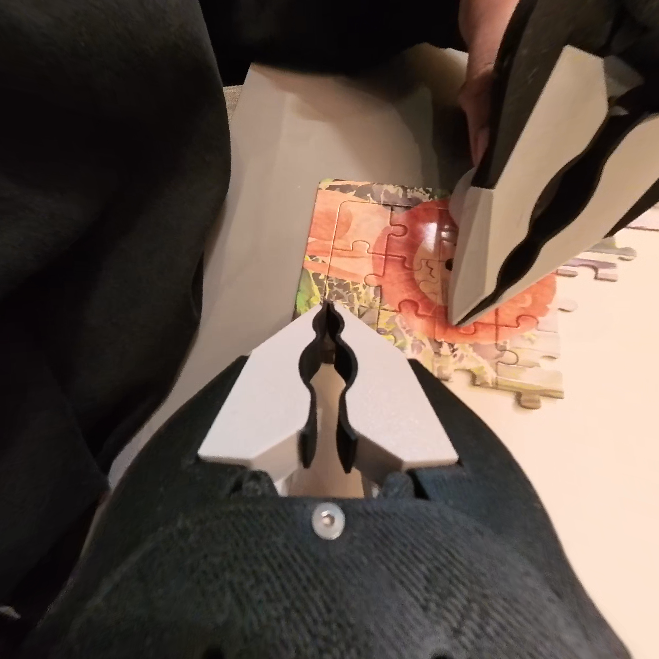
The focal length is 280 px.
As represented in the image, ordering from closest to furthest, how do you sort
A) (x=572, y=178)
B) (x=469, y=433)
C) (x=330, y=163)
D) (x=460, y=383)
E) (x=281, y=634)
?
(x=281, y=634) → (x=469, y=433) → (x=572, y=178) → (x=460, y=383) → (x=330, y=163)

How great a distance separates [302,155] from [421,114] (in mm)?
85

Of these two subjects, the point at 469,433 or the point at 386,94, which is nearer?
the point at 469,433

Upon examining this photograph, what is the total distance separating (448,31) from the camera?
171 millimetres

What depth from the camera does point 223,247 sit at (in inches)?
6.76

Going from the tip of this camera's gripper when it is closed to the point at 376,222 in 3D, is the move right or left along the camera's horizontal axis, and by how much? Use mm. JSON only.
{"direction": "right", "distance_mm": 29}

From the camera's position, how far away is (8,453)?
0.097 metres

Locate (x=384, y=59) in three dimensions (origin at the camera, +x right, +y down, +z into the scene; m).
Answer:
(0.039, -0.194, 0.198)

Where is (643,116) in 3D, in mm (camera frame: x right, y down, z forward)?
(104, -71, 92)

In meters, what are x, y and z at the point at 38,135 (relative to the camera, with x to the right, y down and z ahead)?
(-0.089, -0.059, 0.085)

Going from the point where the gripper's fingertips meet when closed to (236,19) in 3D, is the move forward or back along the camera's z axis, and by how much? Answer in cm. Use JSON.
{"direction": "forward", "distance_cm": 4.0}

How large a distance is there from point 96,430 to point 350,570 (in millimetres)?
146

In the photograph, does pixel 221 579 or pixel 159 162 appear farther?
pixel 159 162

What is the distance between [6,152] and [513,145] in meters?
0.159

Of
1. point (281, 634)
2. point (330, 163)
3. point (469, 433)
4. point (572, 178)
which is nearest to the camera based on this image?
point (281, 634)

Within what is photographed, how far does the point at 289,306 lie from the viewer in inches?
6.27

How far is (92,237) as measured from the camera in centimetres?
11.5

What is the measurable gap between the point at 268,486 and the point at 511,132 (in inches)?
5.07

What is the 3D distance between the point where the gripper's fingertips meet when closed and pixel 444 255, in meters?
0.073

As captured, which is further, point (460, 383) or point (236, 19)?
point (236, 19)

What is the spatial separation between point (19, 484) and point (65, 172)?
11.1cm

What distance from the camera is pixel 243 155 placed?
0.188 metres

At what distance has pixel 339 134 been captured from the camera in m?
0.187

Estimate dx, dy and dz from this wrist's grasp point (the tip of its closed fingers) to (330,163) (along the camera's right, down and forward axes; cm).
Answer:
(0.1, -9.4, 2.9)

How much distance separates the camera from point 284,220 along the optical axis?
0.174 m

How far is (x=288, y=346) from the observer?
0.100m
